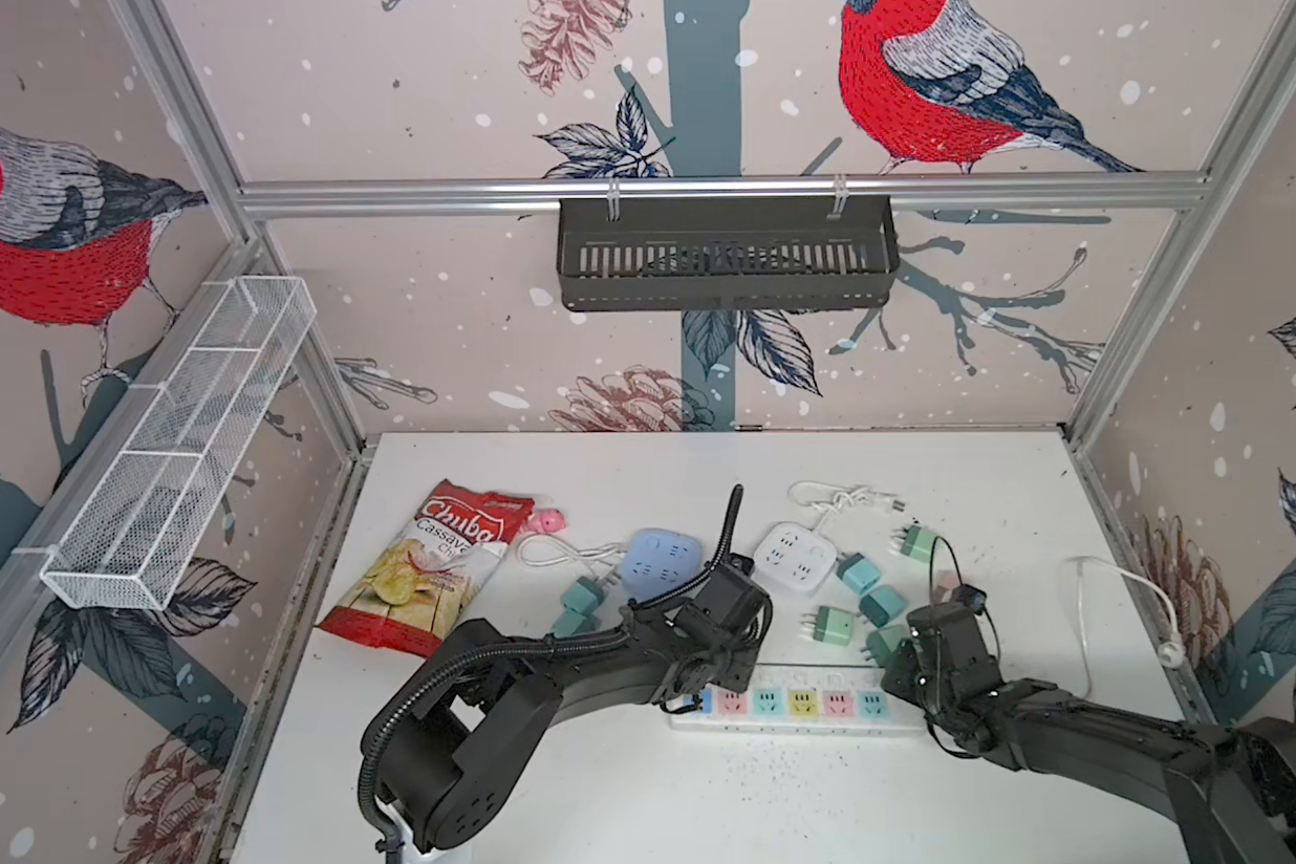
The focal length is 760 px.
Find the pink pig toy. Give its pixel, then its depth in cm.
(546, 521), 110.2 cm
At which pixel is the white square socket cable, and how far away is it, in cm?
(830, 498), 112.9 cm
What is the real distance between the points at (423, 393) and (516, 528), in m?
0.320
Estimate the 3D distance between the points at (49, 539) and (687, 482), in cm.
76.5
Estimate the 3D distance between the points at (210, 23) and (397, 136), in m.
0.206
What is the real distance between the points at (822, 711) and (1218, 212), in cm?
78.7
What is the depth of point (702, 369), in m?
1.197
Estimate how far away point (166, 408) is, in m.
0.788
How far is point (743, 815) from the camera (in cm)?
86.1
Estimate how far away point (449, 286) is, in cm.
107.3
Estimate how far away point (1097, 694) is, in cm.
95.3
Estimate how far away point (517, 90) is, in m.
0.879
